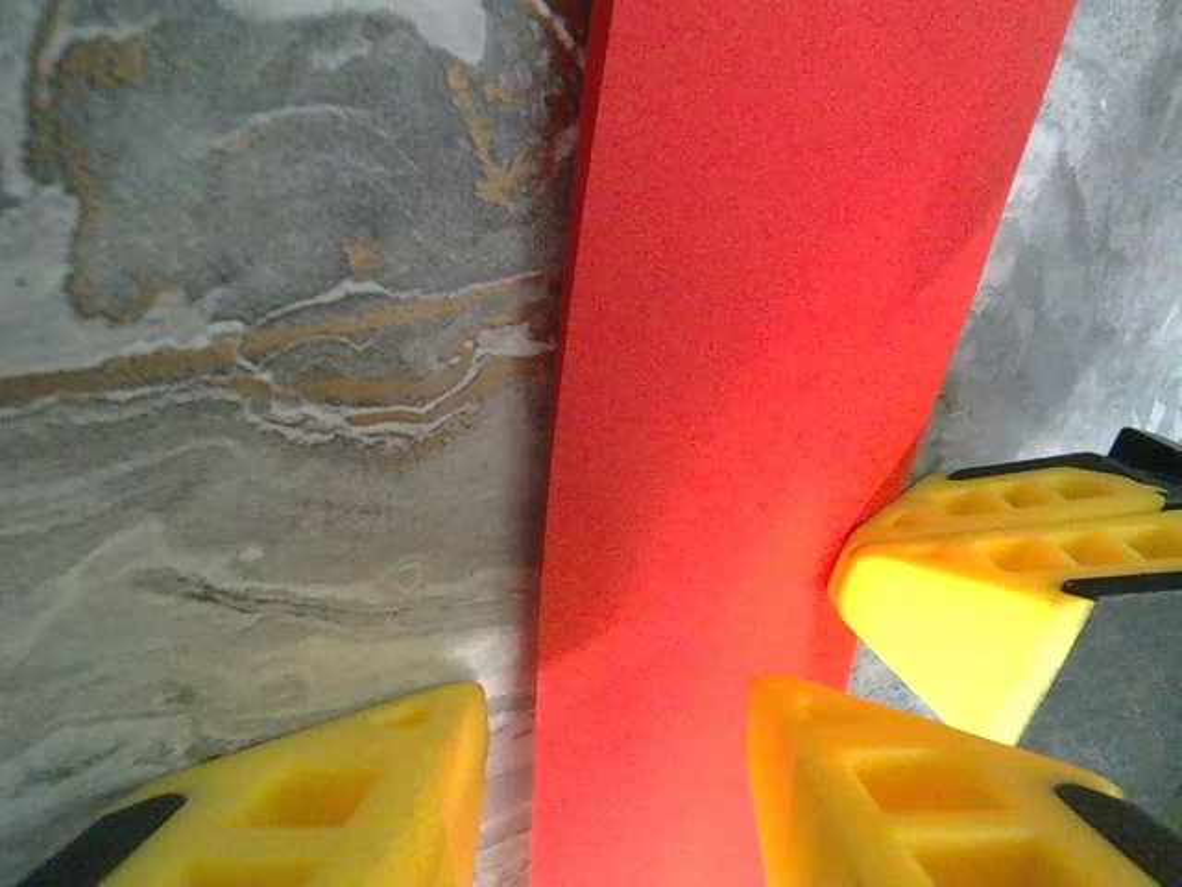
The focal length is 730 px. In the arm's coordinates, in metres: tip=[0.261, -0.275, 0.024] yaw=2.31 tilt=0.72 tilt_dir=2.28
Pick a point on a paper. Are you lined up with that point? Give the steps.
Paper: at (776, 333)
Where the gripper would land if lowered vertically: (564, 676)
Error right in the image ~ 0.038 m
Error up in the image ~ 0.041 m
Image right, in the arm's axes = (cos(yaw), sin(yaw)) = (cos(2.31), sin(2.31)) = (-0.674, 0.739)
Image up, in the arm's axes = (-sin(yaw), cos(yaw)) = (-0.739, -0.674)
Move = error right * image right + error up * image up = 0.038 * (-0.674, 0.739) + 0.041 * (-0.739, -0.674) = (-0.056, 0.000) m
Target = tip + move = (0.261, -0.275) + (-0.056, 0.000) = (0.205, -0.275) m
Distance to move = sqrt((-0.056)**2 + 0.000**2) = 0.056 m
Lined up (within 0.02 m)? 0.056 >= 0.02, so no
